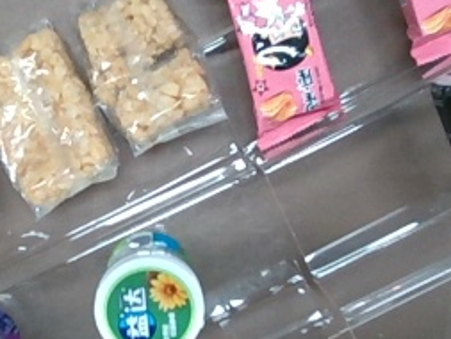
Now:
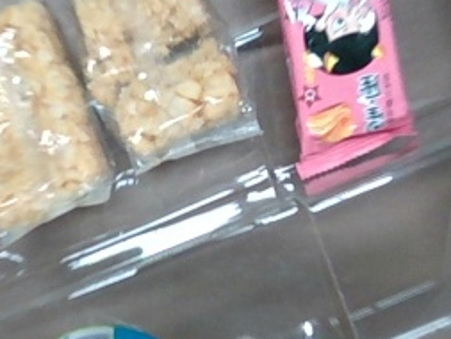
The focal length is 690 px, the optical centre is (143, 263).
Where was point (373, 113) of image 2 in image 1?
[309, 97]
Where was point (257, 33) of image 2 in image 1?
[222, 40]
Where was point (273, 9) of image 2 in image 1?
[230, 24]
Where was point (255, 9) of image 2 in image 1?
[219, 22]
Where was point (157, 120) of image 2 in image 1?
[148, 114]
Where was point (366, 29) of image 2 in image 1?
[299, 34]
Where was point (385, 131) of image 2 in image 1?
[320, 109]
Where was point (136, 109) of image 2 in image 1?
[131, 107]
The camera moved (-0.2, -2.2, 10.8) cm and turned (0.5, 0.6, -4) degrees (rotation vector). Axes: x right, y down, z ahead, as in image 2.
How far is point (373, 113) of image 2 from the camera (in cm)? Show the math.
Same point in image 1: (309, 97)
Lens distortion: small
Corrected for the turn = (309, 97) rotated by (-0.5, -0.6, 4) degrees = (312, 115)
Disparity in x = 312 - 373 = -61 px
Pixels from centre = 312 - 143 = 169 px
Depth = (focal length * move right - pixels from centre * move ahead) / disparity = (690 * (-0.2) - 169 * 10.8) / (-61) = (-138 - 1825.2) / (-61) = -1963.2 / (-61) = 32.2 cm
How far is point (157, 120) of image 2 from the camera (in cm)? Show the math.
Same point in image 1: (148, 114)
Lens distortion: small
Corrected for the turn = (148, 114) rotated by (-0.5, -0.6, 4) degrees = (151, 121)
Disparity in x = 151 - 157 = -6 px, too small to triangulate
Estimated depth ≈ 32.6 cm
